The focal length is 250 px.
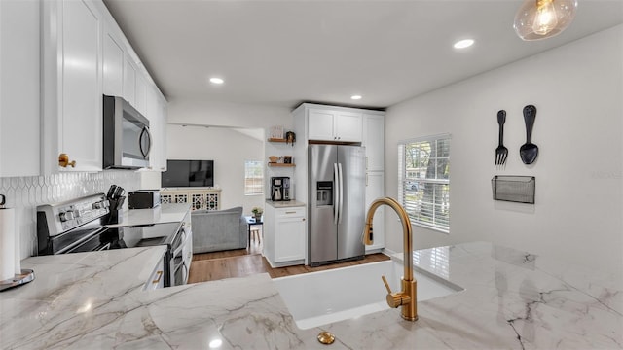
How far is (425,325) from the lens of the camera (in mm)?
744

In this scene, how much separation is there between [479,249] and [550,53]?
1836 mm

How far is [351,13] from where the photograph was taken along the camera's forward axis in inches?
65.4

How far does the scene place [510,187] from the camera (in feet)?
7.86

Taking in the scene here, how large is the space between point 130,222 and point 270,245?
2009 mm

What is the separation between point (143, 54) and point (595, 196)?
3.78 metres

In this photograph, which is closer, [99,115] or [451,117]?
[99,115]

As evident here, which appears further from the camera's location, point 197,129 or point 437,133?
point 197,129

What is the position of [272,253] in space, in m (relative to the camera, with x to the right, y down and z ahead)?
(-0.57, 1.13, 3.67)

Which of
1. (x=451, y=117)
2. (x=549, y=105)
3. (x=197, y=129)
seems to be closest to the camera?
(x=549, y=105)

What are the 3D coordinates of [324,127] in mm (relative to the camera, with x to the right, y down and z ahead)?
(194, -697, 3758)

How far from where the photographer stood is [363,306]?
53.8 inches

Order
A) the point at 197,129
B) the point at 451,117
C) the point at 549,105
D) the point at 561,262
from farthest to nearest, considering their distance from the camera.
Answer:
the point at 197,129
the point at 451,117
the point at 549,105
the point at 561,262

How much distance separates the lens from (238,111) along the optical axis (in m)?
3.86

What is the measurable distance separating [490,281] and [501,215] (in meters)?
1.78

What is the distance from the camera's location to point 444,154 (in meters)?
3.16

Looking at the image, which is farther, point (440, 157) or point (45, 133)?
point (440, 157)

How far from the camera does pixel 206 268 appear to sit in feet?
11.8

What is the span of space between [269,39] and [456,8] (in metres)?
1.30

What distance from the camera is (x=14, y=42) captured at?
2.78 ft

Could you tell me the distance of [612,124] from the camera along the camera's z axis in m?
1.78

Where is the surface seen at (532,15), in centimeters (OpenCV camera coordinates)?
(85, -62, 98)

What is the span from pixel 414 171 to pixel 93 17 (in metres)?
3.57
